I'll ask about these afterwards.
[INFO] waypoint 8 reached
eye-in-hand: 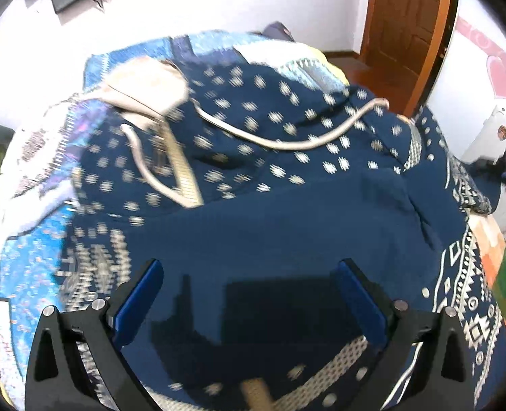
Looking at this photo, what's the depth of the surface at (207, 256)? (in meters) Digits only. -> 0.150
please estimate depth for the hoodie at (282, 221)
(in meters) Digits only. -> 0.152
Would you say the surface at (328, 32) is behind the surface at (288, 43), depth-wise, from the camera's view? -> Yes.
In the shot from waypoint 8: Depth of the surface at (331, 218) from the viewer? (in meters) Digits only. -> 0.148
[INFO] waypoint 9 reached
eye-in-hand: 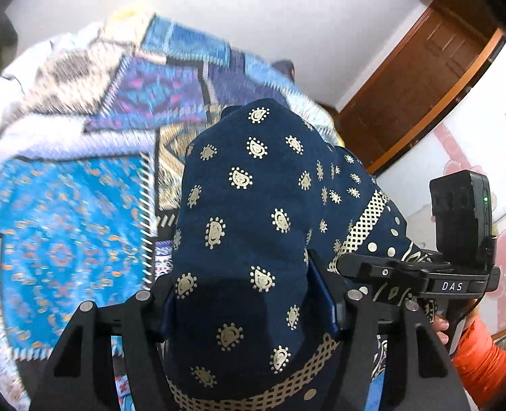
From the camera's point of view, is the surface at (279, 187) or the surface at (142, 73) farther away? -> surface at (142, 73)
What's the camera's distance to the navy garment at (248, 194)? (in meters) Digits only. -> 0.099
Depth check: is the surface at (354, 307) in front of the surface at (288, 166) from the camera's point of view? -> Yes.
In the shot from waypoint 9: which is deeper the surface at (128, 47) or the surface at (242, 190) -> surface at (128, 47)
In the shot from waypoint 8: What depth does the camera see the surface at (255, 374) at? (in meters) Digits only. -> 0.103
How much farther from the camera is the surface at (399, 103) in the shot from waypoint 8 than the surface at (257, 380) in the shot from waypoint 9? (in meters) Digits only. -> 1.089
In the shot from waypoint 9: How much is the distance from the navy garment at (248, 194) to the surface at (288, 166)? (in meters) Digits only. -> 0.027
